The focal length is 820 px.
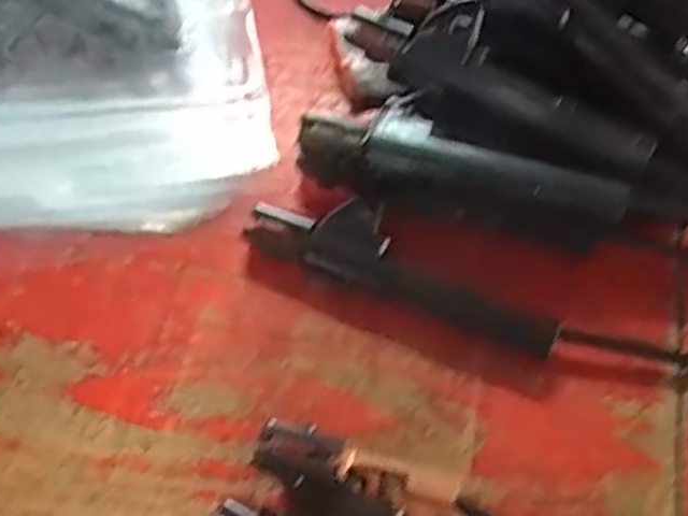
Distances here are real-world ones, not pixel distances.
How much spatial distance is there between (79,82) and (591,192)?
35.9 centimetres

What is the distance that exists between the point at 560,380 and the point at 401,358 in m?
0.09

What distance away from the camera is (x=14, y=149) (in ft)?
1.81

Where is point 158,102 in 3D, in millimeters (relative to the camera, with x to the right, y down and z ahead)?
(-131, -110, 586)

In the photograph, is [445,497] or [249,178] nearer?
[445,497]

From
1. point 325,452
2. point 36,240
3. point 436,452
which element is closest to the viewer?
point 325,452

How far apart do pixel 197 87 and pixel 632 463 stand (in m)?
0.39

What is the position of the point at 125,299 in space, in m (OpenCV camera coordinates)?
(-0.135, 0.026, 0.513)

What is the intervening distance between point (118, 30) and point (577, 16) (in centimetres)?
31.5

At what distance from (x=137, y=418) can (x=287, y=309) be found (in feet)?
0.35

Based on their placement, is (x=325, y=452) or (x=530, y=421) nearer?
(x=325, y=452)

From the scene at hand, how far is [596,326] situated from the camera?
491 mm

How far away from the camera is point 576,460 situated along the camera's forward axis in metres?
0.46

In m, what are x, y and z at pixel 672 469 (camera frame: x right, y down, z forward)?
(0.183, 0.118, 0.450)

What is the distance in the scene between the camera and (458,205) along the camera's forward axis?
0.50m

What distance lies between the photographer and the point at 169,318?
50.6 cm

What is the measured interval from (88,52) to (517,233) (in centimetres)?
32.7

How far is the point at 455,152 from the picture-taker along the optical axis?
1.621 ft

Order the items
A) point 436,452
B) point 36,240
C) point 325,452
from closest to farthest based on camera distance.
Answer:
1. point 325,452
2. point 436,452
3. point 36,240

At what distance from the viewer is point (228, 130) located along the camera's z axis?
1.878ft

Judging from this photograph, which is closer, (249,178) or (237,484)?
(237,484)

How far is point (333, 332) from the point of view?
0.49 metres

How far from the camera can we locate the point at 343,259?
1.643 ft
